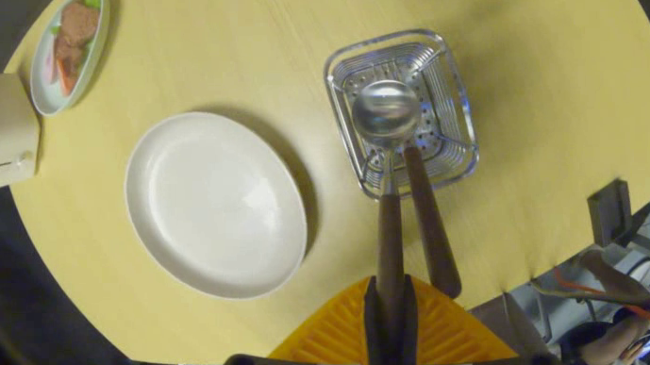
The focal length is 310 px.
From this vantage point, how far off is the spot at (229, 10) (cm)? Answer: 26.0 centimetres.
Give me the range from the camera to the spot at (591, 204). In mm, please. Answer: 238 millimetres.
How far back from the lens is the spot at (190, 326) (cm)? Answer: 36.1 centimetres.
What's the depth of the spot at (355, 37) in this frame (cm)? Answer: 25.0 centimetres.
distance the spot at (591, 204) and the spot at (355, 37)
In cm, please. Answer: 31.6 centimetres.
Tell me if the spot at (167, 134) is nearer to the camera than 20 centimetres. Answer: No.
